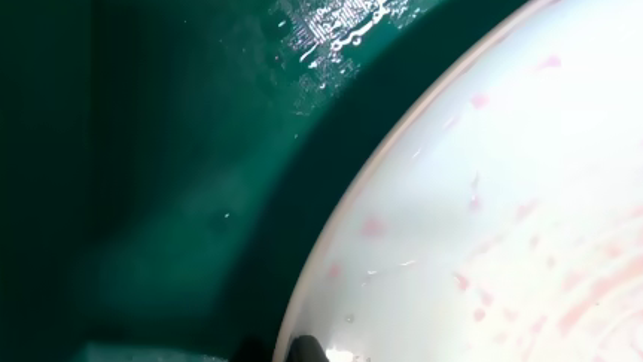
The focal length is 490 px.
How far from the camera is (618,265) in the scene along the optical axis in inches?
4.42

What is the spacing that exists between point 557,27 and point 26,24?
9.2 cm

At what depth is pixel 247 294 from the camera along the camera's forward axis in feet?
0.307

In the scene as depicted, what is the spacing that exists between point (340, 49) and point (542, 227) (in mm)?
57

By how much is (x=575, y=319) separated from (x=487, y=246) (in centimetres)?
3.2

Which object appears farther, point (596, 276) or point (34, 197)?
point (596, 276)

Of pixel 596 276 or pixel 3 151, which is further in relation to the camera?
pixel 596 276

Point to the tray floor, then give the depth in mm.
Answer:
[142, 143], 81 mm

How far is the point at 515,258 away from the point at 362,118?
0.046m

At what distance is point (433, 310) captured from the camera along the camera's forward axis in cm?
10.1

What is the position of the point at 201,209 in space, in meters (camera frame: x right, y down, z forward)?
(-0.022, 0.005, 0.087)

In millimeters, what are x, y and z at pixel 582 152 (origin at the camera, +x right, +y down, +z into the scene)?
(52, -6, 102)

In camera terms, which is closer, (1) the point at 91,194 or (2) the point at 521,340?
(1) the point at 91,194

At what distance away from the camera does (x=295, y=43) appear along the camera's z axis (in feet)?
0.271

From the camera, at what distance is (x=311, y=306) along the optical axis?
9.4 cm

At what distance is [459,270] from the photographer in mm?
101

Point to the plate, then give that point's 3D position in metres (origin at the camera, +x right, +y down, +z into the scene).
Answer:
[544, 218], at (0.046, 0.008, 0.104)

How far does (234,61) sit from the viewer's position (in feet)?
0.266

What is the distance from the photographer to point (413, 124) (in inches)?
3.53
